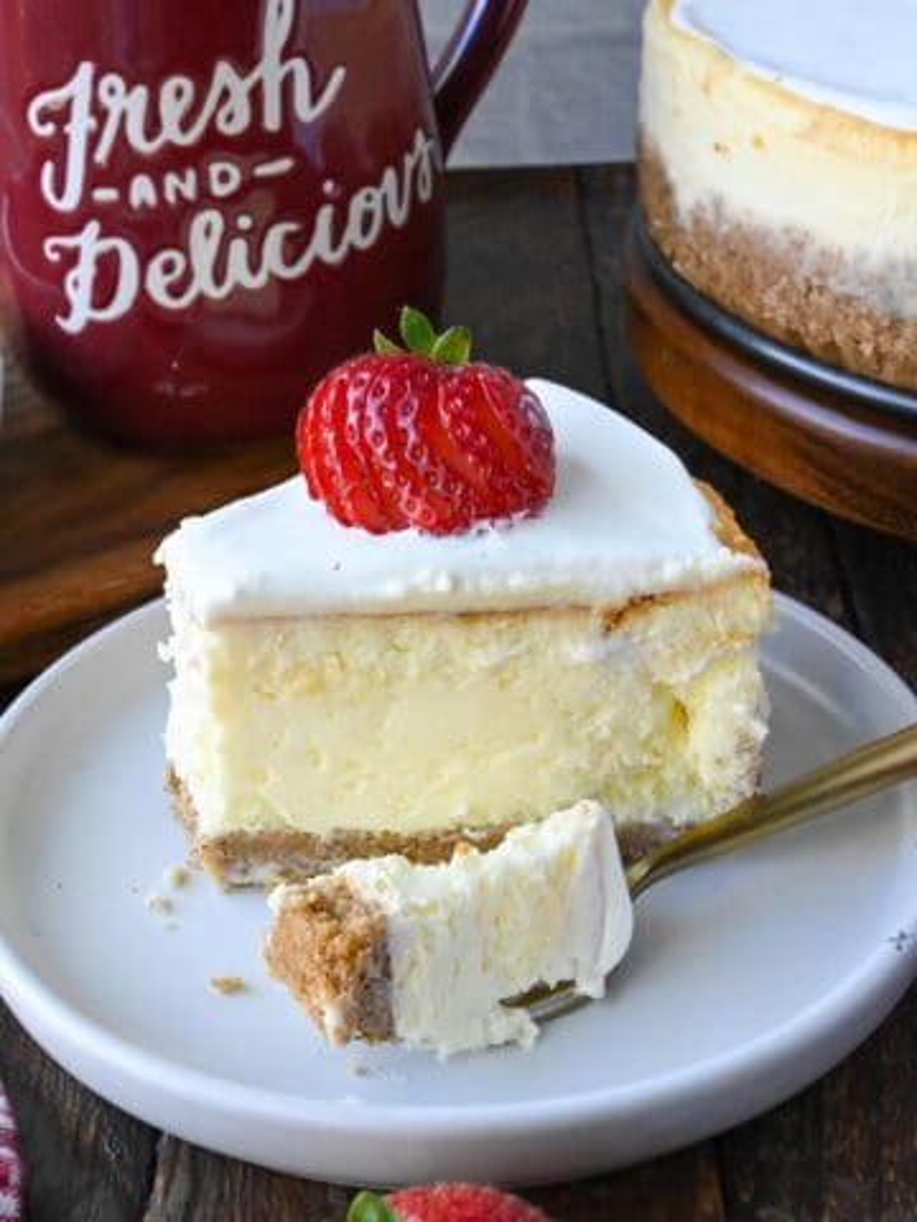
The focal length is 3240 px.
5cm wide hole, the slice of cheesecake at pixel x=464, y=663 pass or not No.
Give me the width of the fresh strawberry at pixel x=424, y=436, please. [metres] 0.040m.
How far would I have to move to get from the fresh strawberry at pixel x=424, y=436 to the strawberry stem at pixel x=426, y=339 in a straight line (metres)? 0.021m.
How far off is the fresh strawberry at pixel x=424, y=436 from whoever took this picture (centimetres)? 50.4cm.
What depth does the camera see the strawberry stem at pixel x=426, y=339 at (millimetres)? 518mm.
